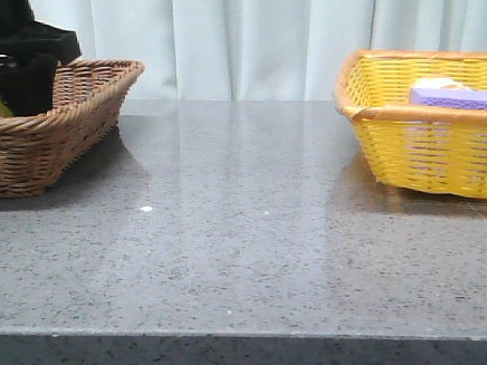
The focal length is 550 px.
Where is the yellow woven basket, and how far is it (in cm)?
(459, 152), 35.9 cm
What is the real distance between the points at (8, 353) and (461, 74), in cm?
62.5
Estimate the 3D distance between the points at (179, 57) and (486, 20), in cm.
44.3
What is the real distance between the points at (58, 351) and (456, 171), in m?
0.274
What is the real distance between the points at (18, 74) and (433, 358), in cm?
35.5
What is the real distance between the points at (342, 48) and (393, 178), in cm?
48.3
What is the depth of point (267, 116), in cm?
84.9
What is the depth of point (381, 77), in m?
0.684
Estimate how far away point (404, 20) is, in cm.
80.1
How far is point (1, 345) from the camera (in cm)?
25.5
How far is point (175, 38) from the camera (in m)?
0.804
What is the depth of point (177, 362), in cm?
25.6
